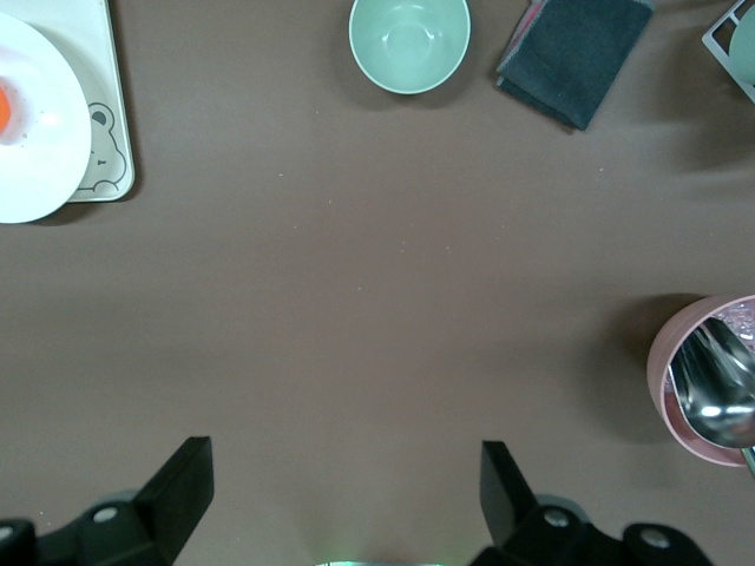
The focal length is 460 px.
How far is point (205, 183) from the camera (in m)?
0.545
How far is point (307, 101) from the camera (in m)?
0.519
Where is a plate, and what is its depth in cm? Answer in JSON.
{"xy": [45, 140], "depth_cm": 53.8}
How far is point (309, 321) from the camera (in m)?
0.580
